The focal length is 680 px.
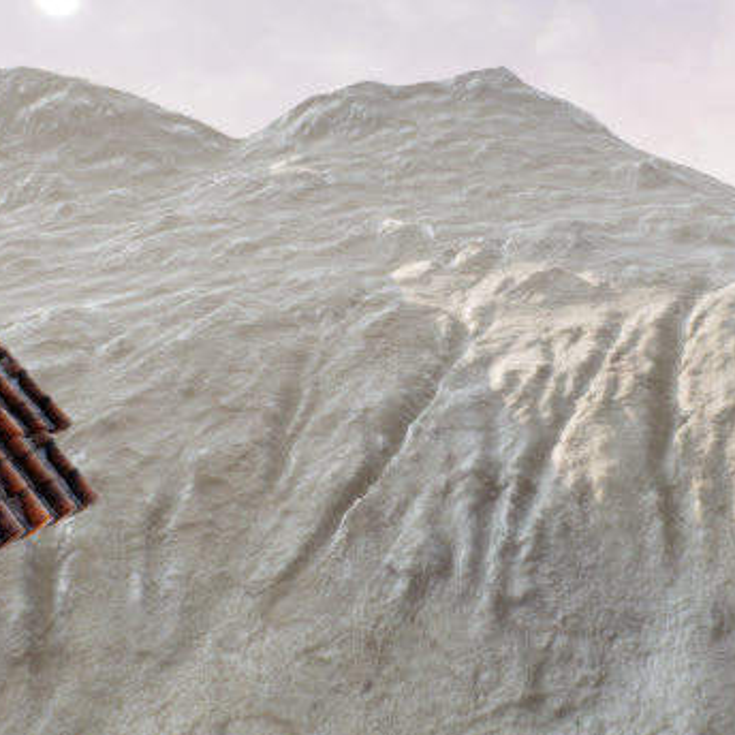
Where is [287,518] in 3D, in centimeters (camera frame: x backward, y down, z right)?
(-2650, 547, -295)

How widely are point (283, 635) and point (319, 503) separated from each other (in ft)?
18.7

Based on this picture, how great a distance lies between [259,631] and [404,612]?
14.8ft

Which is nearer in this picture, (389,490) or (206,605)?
(206,605)

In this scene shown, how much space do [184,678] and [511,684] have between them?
9238 millimetres

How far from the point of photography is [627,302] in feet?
132

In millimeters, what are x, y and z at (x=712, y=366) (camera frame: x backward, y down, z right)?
(-30130, -167, 15322)

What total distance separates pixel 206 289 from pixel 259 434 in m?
20.8

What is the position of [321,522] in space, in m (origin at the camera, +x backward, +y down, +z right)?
(-25.98, 5.52, -1.64)

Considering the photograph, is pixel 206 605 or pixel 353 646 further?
pixel 206 605

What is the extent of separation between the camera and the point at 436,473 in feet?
89.0

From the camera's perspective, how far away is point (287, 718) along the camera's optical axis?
1941 cm

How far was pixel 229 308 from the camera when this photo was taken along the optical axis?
42.9m

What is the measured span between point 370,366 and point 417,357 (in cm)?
265

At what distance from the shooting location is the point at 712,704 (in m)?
18.2

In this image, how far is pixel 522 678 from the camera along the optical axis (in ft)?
64.7

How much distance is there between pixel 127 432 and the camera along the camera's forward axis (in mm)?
31322

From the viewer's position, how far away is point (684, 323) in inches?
1457

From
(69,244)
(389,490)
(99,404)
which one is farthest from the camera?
(69,244)

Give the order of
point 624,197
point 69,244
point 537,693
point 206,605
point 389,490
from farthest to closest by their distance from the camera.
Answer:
point 624,197, point 69,244, point 389,490, point 206,605, point 537,693

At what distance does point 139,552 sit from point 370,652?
9.12 meters

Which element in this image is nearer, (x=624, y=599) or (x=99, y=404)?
(x=624, y=599)

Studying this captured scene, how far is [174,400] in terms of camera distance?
34303 mm
